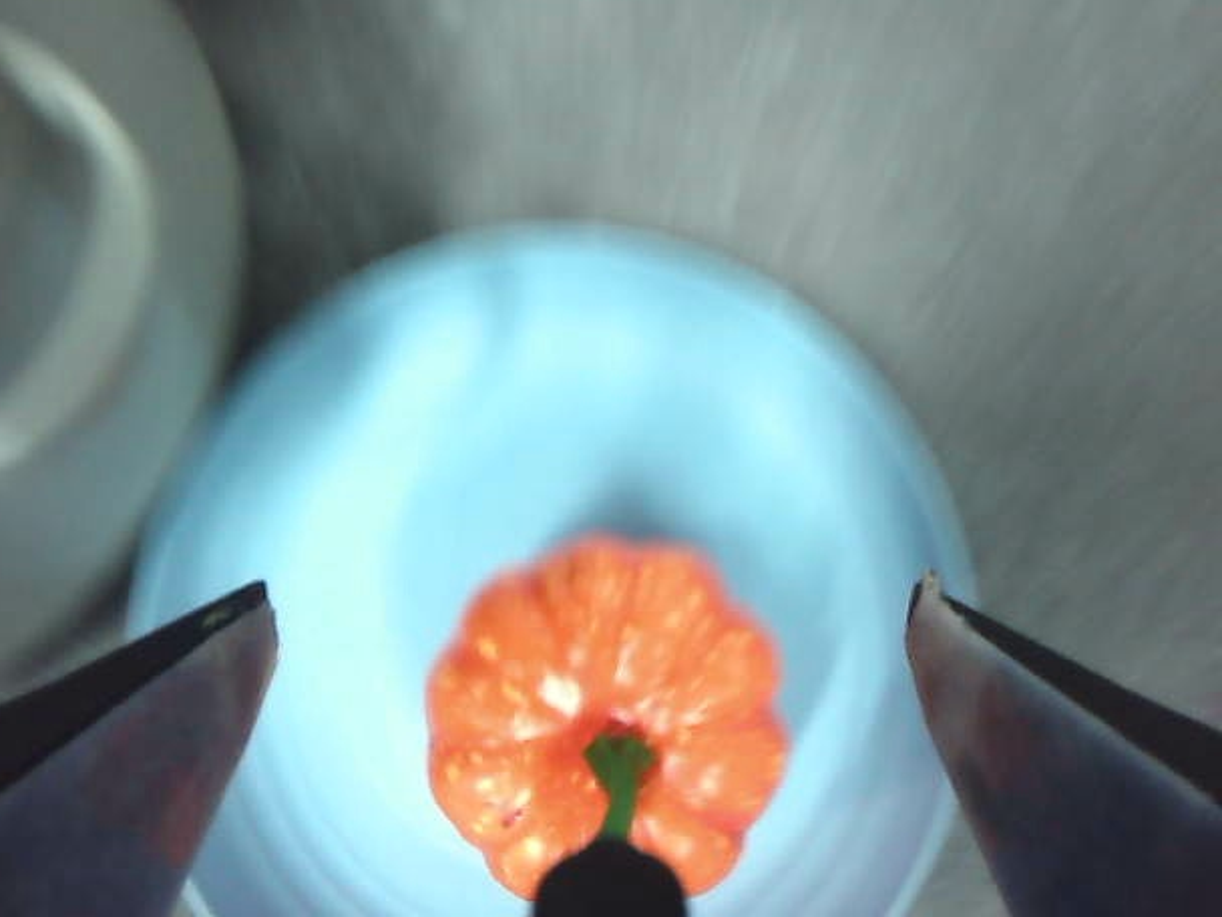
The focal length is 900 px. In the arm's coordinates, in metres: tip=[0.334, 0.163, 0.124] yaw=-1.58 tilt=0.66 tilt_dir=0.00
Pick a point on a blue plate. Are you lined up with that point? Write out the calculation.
Blue plate: pixel (541, 415)
Going straight down, the gripper lands at: (593, 633)
Offset right in the picture ≈ -0.015 m
Offset up in the picture ≈ 0.064 m
Picture right, in the arm's axes = (cos(yaw), sin(yaw)) = (cos(-1.58), sin(-1.58)) = (-0.009, -1.000)
Picture up, in the arm's axes = (-sin(yaw), cos(yaw)) = (1.000, -0.009)
Move = offset right × picture right + offset up × picture up = -0.015 × (-0.009, -1.000) + 0.064 × (1.000, -0.009) = (0.064, 0.014) m
Goal = tip + move = (0.334, 0.163) + (0.064, 0.014) = (0.398, 0.177) m
Length of the move = √(0.064² + 0.014²) = 0.066 m
Lined up (within 0.02 m)? 0.066 ≥ 0.02, so no
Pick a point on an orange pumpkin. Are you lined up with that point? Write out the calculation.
Orange pumpkin: pixel (603, 739)
Going straight down, the gripper lands at: (593, 633)
Offset right in the picture ≈ 0.003 m
Offset up in the picture ≈ -0.020 m
Picture right, in the arm's axes = (cos(yaw), sin(yaw)) = (cos(-1.58), sin(-1.58)) = (-0.009, -1.000)
Picture up, in the arm's axes = (-sin(yaw), cos(yaw)) = (1.000, -0.009)
Move = offset right × picture right + offset up × picture up = 0.003 × (-0.009, -1.000) + (-0.020) × (1.000, -0.009) = (-0.020, -0.003) m
Goal = tip + move = (0.334, 0.163) + (-0.020, -0.003) = (0.314, 0.160) m
Length of the move = √((-0.020)² + (-0.003)²) = 0.02022 m
Lined up (within 0.02 m)? 0.02022 ≥ 0.02, so no
